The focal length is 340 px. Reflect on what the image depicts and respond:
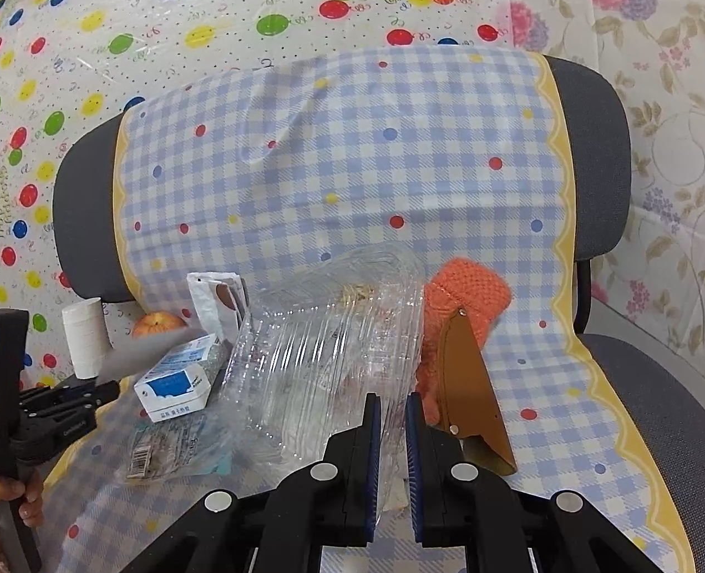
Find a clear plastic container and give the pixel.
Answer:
(332, 353)

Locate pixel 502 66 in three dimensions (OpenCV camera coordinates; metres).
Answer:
(0.168, -0.270, 0.319)

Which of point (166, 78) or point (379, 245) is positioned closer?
point (379, 245)

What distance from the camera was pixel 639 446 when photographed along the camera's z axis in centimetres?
18.3

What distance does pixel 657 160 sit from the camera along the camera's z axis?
318 millimetres

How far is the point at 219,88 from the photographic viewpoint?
0.34 meters

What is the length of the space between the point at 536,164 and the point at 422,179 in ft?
0.43

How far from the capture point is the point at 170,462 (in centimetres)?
24.2

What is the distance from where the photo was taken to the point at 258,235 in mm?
367

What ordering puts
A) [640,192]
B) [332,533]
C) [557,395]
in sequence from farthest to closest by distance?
[640,192] > [557,395] > [332,533]

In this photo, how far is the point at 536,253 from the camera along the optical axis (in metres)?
0.35

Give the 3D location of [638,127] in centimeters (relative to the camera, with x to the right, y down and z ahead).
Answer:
(40.9, -25.4, 33.4)

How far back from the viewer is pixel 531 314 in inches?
14.65

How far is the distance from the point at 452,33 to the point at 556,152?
0.39m

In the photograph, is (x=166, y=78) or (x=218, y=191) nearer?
(x=218, y=191)

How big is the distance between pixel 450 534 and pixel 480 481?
15mm

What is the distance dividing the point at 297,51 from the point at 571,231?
500 millimetres

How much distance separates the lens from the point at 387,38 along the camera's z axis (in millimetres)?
492
